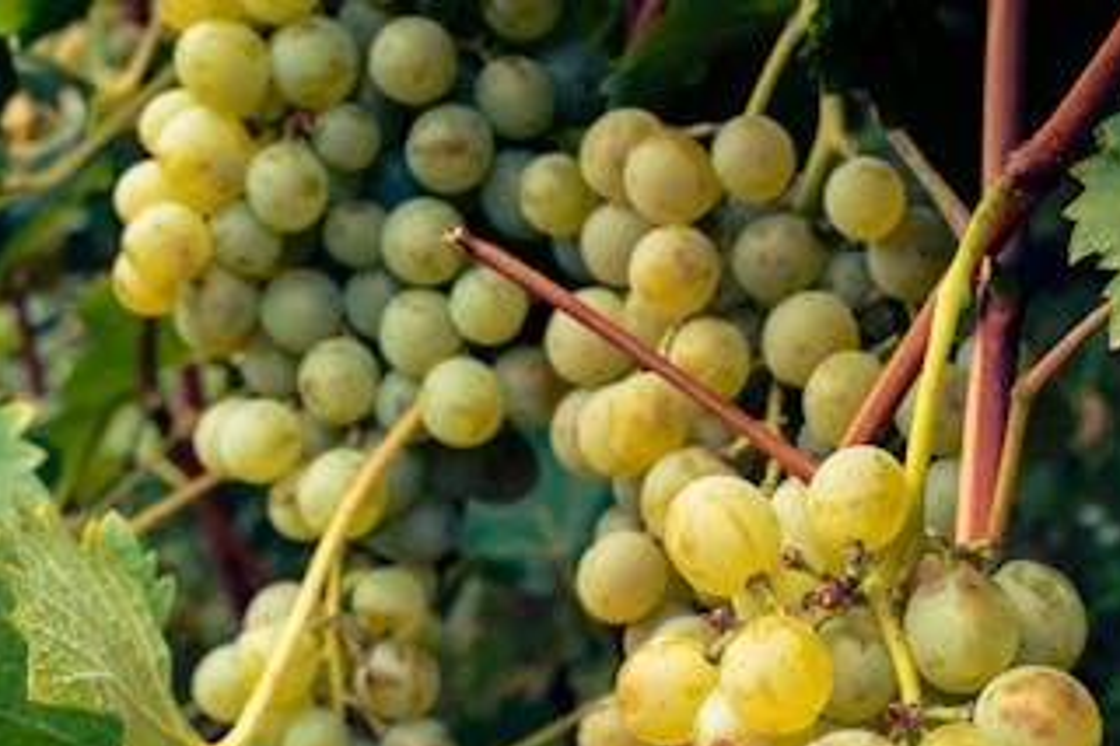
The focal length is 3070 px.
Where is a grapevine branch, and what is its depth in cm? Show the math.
Pixel: (631, 348)
Endpoints: (456, 229), (810, 471)
Apparent size = √((810 - 456)² + (471 - 229)²) = 429 px
Real size ≈ 6.3 cm
Distance = focal length × real size / apparent size = 3070 × 6.3 / 429 = 45.1 cm
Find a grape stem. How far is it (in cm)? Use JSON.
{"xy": [306, 597], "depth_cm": 53.0}
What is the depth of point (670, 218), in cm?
49.8
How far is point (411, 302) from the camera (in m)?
0.541
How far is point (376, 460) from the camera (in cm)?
54.1
